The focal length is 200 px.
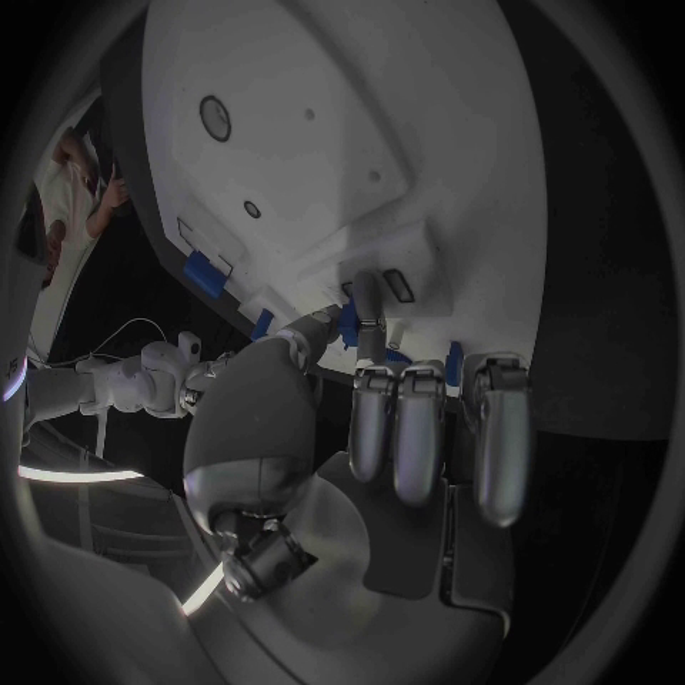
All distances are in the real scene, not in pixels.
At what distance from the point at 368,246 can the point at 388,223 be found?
15 millimetres

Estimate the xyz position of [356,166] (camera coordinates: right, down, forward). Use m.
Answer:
(0.004, -0.055, 0.062)

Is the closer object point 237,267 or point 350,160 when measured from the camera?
point 350,160

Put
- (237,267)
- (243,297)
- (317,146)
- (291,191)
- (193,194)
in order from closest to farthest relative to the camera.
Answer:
(317,146), (291,191), (193,194), (237,267), (243,297)

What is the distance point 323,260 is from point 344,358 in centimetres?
19.6

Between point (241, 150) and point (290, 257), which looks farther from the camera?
point (290, 257)

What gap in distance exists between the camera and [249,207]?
0.10m

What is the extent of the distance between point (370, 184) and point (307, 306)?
14.2 cm

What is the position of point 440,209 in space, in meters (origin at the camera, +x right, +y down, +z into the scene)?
(0.041, -0.046, 0.068)

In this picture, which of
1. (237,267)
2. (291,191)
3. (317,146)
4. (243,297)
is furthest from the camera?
(243,297)

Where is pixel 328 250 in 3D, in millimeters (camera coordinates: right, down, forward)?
(-10, -49, 121)

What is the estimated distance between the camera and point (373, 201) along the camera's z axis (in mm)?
72

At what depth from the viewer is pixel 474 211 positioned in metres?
0.06

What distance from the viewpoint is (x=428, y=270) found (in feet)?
0.29

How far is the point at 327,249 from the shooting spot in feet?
0.39

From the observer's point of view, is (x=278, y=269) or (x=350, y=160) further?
(x=278, y=269)

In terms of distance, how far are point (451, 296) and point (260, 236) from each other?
0.13 metres

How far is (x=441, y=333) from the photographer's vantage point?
138 millimetres

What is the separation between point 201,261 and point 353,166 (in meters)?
0.24

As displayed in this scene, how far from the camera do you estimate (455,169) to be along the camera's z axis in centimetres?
5.3

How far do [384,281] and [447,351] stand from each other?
87mm

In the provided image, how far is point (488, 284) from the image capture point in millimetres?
83

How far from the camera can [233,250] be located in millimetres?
152
